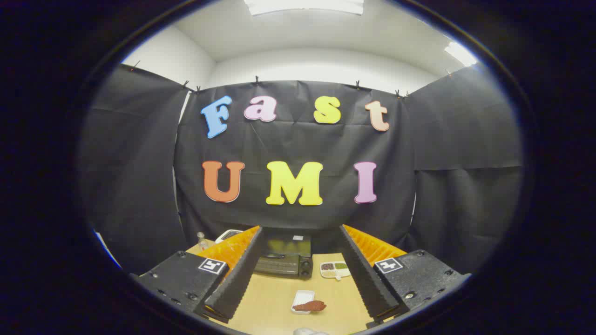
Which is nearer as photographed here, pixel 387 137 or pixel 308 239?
pixel 308 239

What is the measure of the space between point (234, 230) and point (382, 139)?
121.0 cm

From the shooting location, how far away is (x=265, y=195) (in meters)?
0.897

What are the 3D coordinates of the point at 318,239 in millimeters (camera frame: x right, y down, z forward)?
(107, 519, 869)

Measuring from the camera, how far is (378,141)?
0.940 metres

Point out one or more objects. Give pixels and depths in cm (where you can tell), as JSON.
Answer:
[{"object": "white divided dish", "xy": [335, 269], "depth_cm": 59.8}, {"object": "dark toaster oven", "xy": [284, 257], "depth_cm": 52.2}, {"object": "wooden table", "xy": [270, 298]}, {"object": "small clear bottle", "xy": [202, 241]}, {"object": "small white tray", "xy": [301, 299]}]

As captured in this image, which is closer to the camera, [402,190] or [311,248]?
[311,248]

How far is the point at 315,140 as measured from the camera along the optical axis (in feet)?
3.071

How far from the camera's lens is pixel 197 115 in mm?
871

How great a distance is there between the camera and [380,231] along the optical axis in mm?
896

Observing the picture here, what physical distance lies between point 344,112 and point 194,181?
1.192 m

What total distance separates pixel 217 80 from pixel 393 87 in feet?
5.310

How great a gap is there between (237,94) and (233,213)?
0.963 metres

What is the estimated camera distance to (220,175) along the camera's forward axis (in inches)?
34.55

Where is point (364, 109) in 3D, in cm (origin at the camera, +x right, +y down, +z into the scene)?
(46.4, -51.5, 95.6)

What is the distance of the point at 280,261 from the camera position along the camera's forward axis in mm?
521

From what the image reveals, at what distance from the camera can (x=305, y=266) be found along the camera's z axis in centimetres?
50.6

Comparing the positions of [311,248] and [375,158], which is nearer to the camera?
[311,248]
